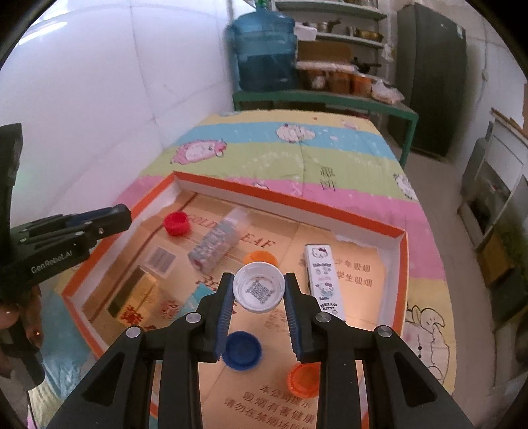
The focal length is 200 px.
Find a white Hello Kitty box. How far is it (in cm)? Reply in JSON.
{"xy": [323, 277], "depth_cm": 16.0}
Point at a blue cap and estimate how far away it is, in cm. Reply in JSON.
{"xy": [243, 350], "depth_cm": 12.9}
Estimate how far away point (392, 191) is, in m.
0.253
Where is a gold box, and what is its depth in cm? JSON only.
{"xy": [132, 294], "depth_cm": 15.4}
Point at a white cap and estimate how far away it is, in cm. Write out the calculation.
Location: (259, 290)
Opposite edges: (259, 261), (259, 313)
Size in the image = 313 - 261 = 52 px
Actual size ≈ 3.1 cm
Distance = focal length × actual size / size in the image = 200 × 3.1 / 52 = 11.9 cm
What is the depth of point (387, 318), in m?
0.131
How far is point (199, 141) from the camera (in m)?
0.410
